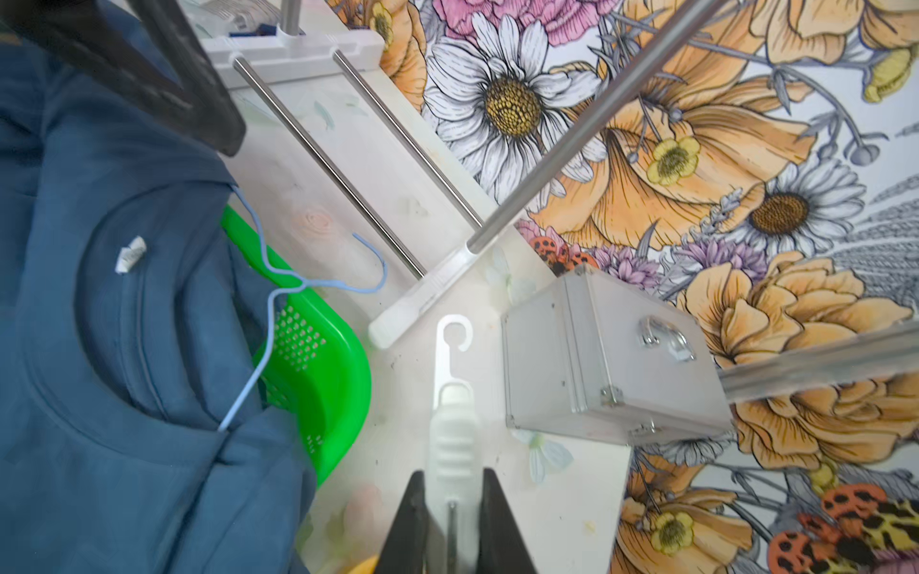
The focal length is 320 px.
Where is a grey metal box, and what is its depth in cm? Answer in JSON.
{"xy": [598, 383], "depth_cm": 32.9}
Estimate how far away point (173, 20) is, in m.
0.088
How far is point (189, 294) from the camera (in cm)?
21.1
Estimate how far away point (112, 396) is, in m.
0.167
